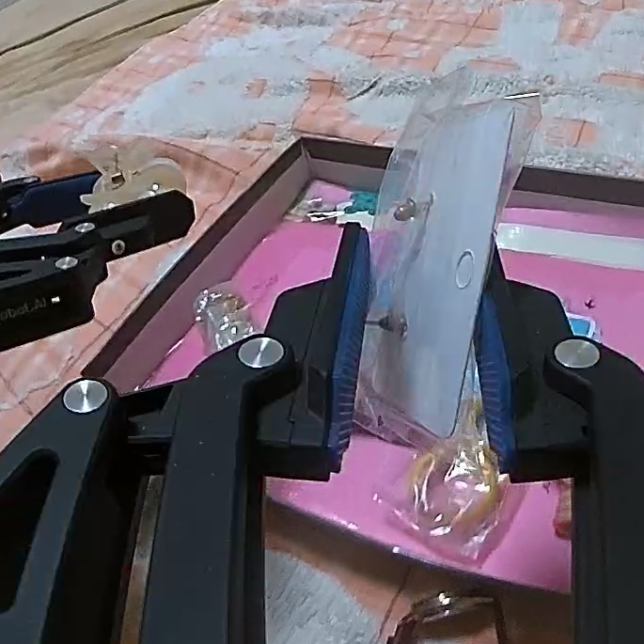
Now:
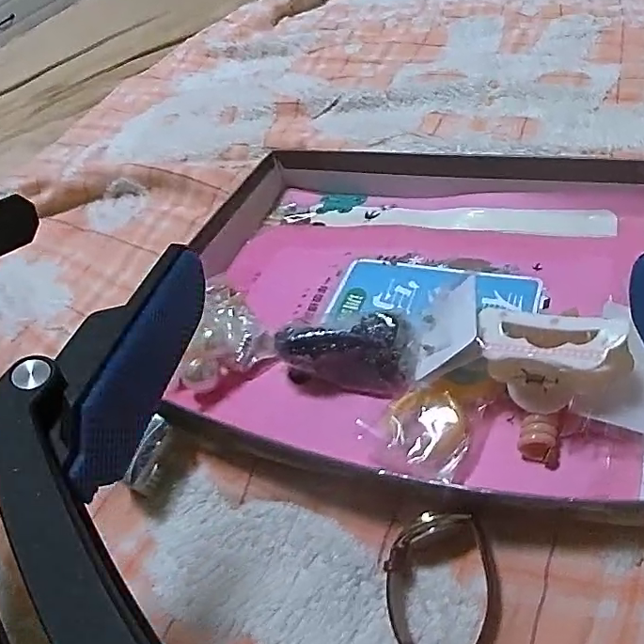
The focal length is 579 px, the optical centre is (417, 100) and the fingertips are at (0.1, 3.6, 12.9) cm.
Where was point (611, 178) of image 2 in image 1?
out of view
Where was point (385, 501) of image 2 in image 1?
[396, 566]
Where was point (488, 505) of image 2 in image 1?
[513, 591]
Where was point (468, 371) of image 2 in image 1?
[505, 427]
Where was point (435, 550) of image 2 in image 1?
[447, 627]
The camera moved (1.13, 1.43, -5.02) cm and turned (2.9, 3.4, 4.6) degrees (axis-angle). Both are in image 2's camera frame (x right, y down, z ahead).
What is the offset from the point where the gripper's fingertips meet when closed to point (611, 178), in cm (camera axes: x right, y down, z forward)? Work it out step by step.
Same point in image 1: out of view, so can't triangulate
Estimated depth ≈ 36.2 cm
Right of the camera ≈ 12.7 cm
Down from the camera ≈ 5.1 cm
Offset = (right, down, depth) - fingertips = (12.7, 5.1, 36.2) - (0.1, 3.6, 12.9) = (12.6, 1.5, 23.3) cm
Between the fingers? no
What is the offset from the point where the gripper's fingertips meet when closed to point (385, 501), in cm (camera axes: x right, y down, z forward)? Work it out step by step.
Same point in image 1: (396, 566)
Lens distortion: too large to triangulate
Estimated depth ≈ 22.3 cm
Right of the camera ≈ -1.5 cm
Down from the camera ≈ 18.8 cm
Offset = (right, down, depth) - fingertips = (-1.5, 18.8, 22.3) - (0.1, 3.6, 12.9) = (-1.6, 15.2, 9.4) cm
Between the fingers? no
